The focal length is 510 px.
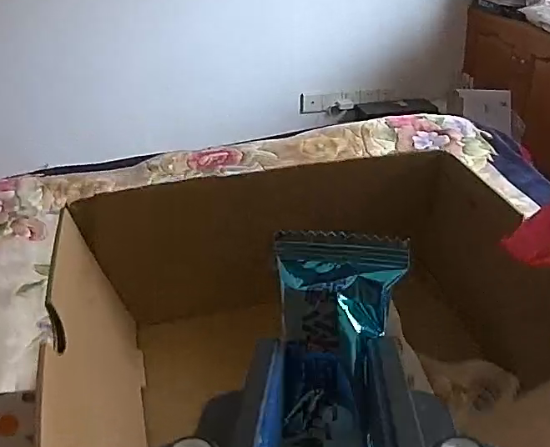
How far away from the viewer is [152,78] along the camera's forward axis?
6.076ft

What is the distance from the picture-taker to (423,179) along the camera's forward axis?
1.334ft

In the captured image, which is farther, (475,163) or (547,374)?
(475,163)

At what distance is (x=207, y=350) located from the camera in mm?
389

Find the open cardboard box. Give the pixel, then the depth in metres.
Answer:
(101,270), 0.373 metres

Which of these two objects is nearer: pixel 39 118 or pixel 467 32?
pixel 39 118

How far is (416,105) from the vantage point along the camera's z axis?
2.092 m

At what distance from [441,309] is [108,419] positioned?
0.919 ft

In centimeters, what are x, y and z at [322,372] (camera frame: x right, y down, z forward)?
(1.1, 3.4, 11.5)

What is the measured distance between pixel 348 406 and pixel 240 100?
77.17 inches

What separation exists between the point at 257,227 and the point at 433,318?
0.539 ft

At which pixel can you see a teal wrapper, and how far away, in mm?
(335, 303), 120 mm

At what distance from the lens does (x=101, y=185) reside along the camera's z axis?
3.695 feet

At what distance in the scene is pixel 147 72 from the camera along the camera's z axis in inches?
72.10

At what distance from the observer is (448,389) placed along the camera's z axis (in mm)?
325

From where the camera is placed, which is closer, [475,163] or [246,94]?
[475,163]

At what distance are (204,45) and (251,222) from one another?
5.295 ft

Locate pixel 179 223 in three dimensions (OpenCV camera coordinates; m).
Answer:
(-0.070, 0.000, 0.371)

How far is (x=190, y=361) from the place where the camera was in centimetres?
38.0
